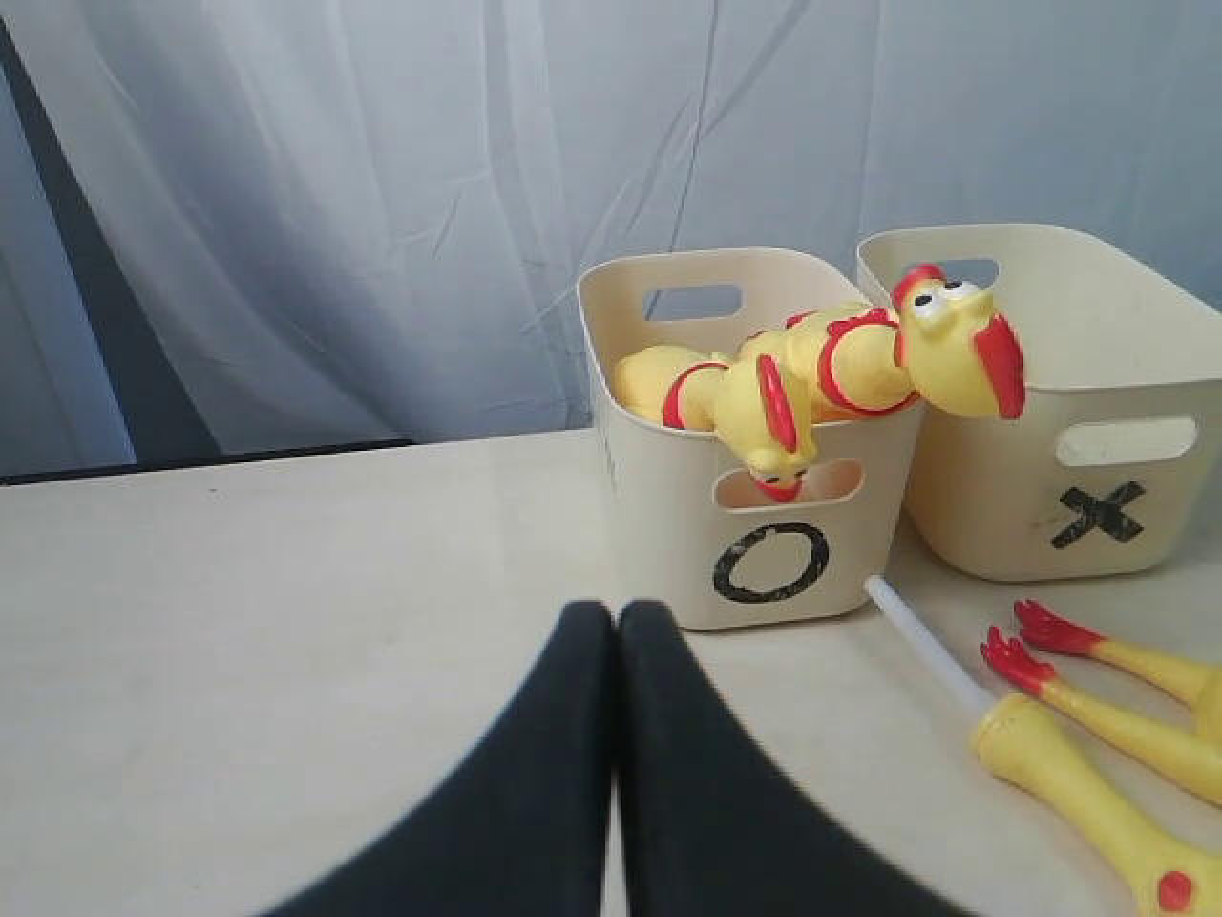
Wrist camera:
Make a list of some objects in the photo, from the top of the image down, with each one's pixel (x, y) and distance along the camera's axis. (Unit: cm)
yellow rubber chicken: [944, 342]; 31.0 cm
yellow rubber chicken: [758, 409]; 35.5 cm
beige plastic bin: [1108, 461]; 53.2 cm
beige plastic bin: [692, 533]; 49.9 cm

